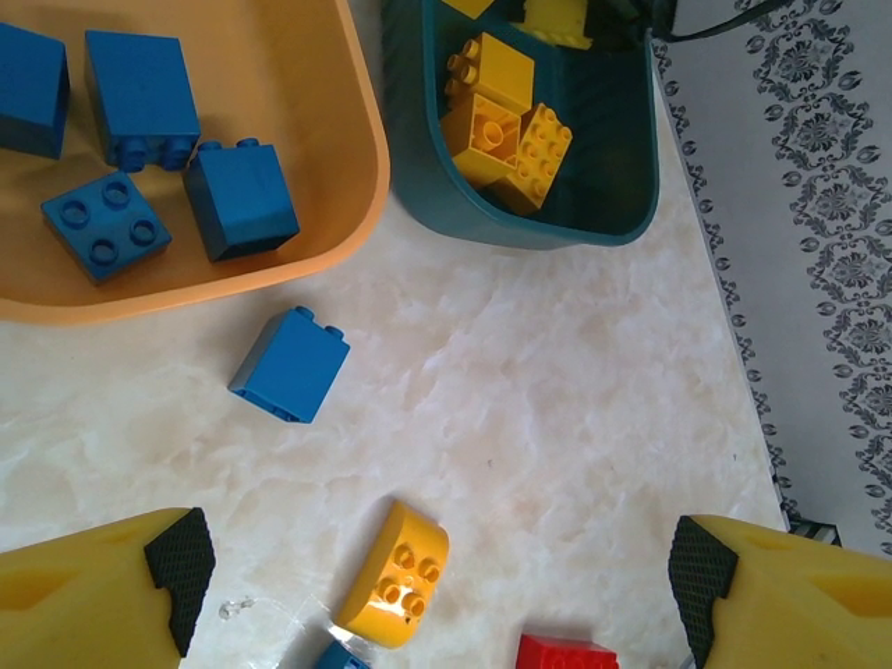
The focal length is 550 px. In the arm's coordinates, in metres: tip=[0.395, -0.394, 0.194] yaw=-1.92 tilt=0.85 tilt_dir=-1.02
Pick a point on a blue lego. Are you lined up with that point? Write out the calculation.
Blue lego: at (137, 77)
Spot straight below the gripper: (205, 473)
Offset right in the picture ≈ -0.044 m
Offset up in the picture ≈ 0.148 m
Picture right, in the arm's axes = (cos(yaw), sin(yaw)) = (cos(-1.92), sin(-1.92)) = (-0.342, -0.940)
Picture up, in the arm's axes = (-sin(yaw), cos(yaw)) = (0.940, -0.342)
Move = offset right × picture right + offset up × picture up = -0.044 × (-0.342, -0.940) + 0.148 × (0.940, -0.342) = (0.154, -0.009) m
New position = tip + move = (0.395, -0.394) + (0.154, -0.009) = (0.549, -0.403) m
Distance to move = √(0.154² + (-0.009)²) = 0.154 m
Lined up (within 0.02 m)? 0.154 ≥ 0.02, so no
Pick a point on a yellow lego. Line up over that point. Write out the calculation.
Yellow lego: at (388, 600)
Spot straight below the gripper: (205, 473)
Offset right in the picture ≈ 0.080 m
Offset up in the picture ≈ -0.058 m
Picture right, in the arm's axes = (cos(yaw), sin(yaw)) = (cos(-1.92), sin(-1.92)) = (-0.342, -0.940)
Picture up, in the arm's axes = (-sin(yaw), cos(yaw)) = (0.940, -0.342)
Move = offset right × picture right + offset up × picture up = 0.080 × (-0.342, -0.940) + (-0.058) × (0.940, -0.342) = (-0.082, -0.055) m
New position = tip + move = (0.395, -0.394) + (-0.082, -0.055) = (0.313, -0.449) m
Distance to move = √((-0.082)² + (-0.055)²) = 0.099 m
Lined up before moving (within 0.02 m)? 0.099 ≥ 0.02, so no
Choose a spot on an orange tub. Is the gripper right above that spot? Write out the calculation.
Orange tub: at (276, 68)
Spot straight below the gripper: (205, 473)
Offset right in the picture ≈ 0.012 m
Offset up in the picture ≈ 0.185 m
Picture right, in the arm's axes = (cos(yaw), sin(yaw)) = (cos(-1.92), sin(-1.92)) = (-0.342, -0.940)
Picture up, in the arm's axes = (-sin(yaw), cos(yaw)) = (0.940, -0.342)
Move = offset right × picture right + offset up × picture up = 0.012 × (-0.342, -0.940) + 0.185 × (0.940, -0.342) = (0.170, -0.075) m
New position = tip + move = (0.395, -0.394) + (0.170, -0.075) = (0.565, -0.469) m
Distance to move = √(0.170² + (-0.075)²) = 0.186 m
Lined up (within 0.02 m)? 0.186 ≥ 0.02, so no
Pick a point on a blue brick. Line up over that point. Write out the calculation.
Blue brick: at (35, 89)
Spot straight below the gripper: (205, 473)
Offset right in the picture ≈ -0.074 m
Offset up in the picture ≈ 0.132 m
Picture right, in the arm's axes = (cos(yaw), sin(yaw)) = (cos(-1.92), sin(-1.92)) = (-0.342, -0.940)
Picture up, in the arm's axes = (-sin(yaw), cos(yaw)) = (0.940, -0.342)
Move = offset right × picture right + offset up × picture up = -0.074 × (-0.342, -0.940) + 0.132 × (0.940, -0.342) = (0.149, 0.024) m
New position = tip + move = (0.395, -0.394) + (0.149, 0.024) = (0.544, -0.370) m
Distance to move = √(0.149² + 0.024²) = 0.151 m
Lined up before moving (within 0.02 m)? 0.151 ≥ 0.02, so no
